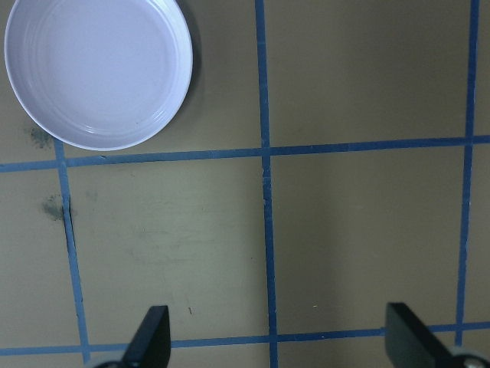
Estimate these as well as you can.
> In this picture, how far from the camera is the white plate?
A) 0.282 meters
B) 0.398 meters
B
